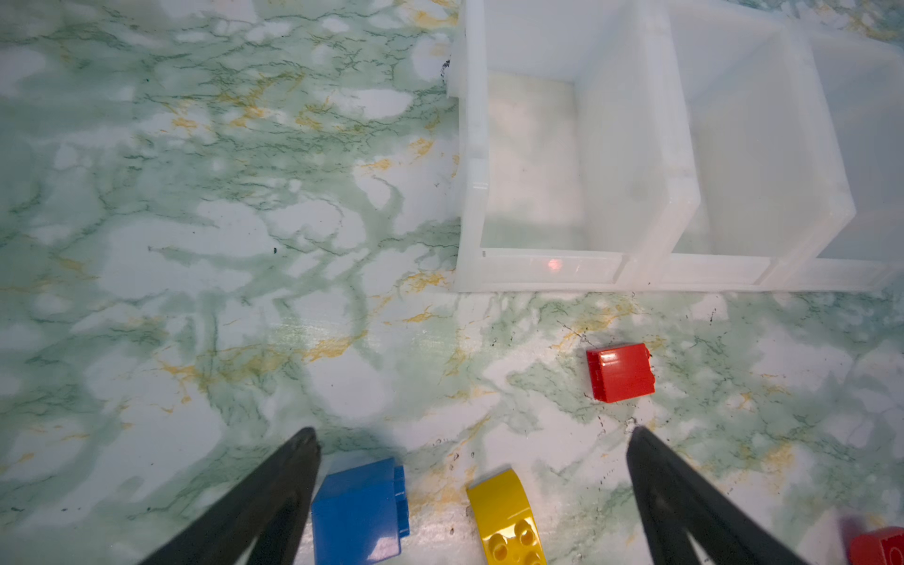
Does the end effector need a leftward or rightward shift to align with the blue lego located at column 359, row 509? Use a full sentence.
Aligning the TCP with the blue lego located at column 359, row 509 requires a shift to the left.
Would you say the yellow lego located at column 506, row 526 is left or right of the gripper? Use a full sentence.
The yellow lego located at column 506, row 526 lies to the gripper's right.
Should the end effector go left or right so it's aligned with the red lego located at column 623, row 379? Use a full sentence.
Compared with the jaws, the red lego located at column 623, row 379 is off to the right.
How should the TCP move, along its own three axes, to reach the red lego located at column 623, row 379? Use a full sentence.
In the end effector's own frame, reaching the red lego located at column 623, row 379 takes a move of 10.6 cm to the right, 7.5 cm down and 9.7 cm forward.
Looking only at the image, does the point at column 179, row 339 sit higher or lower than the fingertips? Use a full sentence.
The point at column 179, row 339 is higher in the image.
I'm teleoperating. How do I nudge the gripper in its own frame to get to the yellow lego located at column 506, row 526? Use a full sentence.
Measured from the fingertips in the tool frame, the yellow lego located at column 506, row 526 lies 2.2 cm to the right, 11.7 cm down and 3.6 cm forward.
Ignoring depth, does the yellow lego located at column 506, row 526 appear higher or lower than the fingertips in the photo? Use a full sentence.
The yellow lego located at column 506, row 526 is lower in the photo.
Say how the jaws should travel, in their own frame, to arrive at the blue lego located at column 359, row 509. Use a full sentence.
The fingertips will meet the blue lego located at column 359, row 509 after a gripper-frame move of 5.4 cm to the left, 8.3 cm down and 2.7 cm forward.
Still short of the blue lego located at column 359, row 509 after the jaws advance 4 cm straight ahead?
Nope
